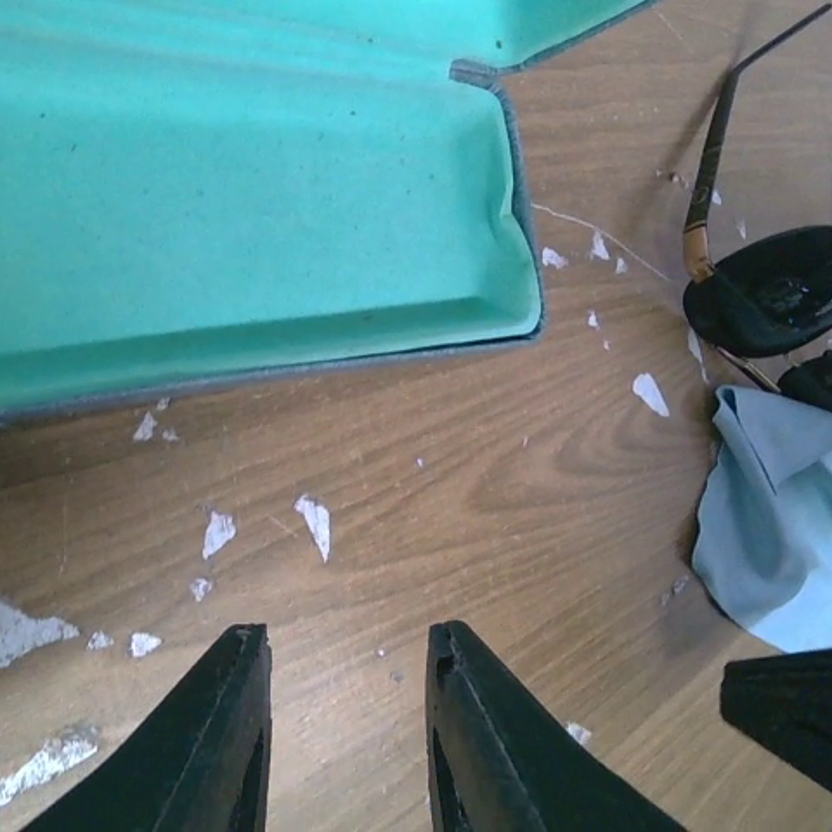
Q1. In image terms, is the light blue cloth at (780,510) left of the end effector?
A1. No.

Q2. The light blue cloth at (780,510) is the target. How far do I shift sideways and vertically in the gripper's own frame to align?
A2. Shift 16.4 centimetres right and 6.7 centimetres down.

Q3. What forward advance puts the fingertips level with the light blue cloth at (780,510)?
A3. Close to 14.4 centimetres.

